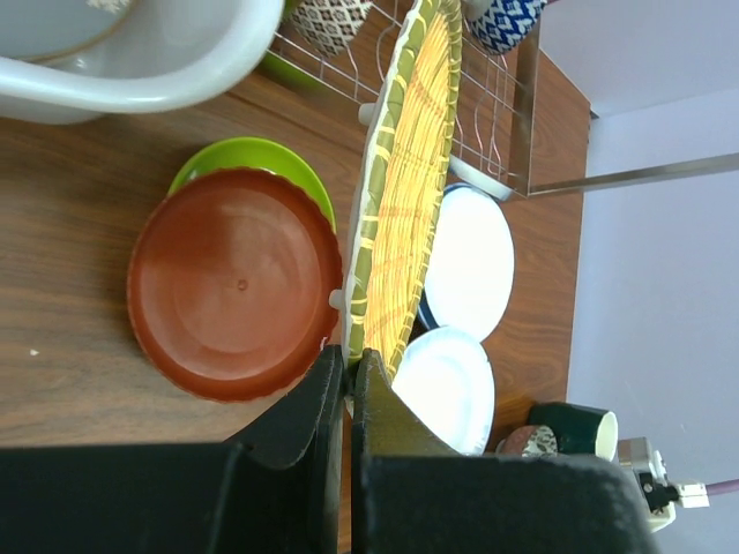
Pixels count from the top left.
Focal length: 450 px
From where the camera sits, does pixel column 435, row 83 lie nearer than pixel column 84, row 262?
Yep

Is the camera closer to pixel column 661, row 262 than to pixel column 105, row 164?
Nope

Between pixel column 84, row 262 and pixel column 612, row 398, how far is it? Reply in plain English.
Looks like 84.8 centimeters.

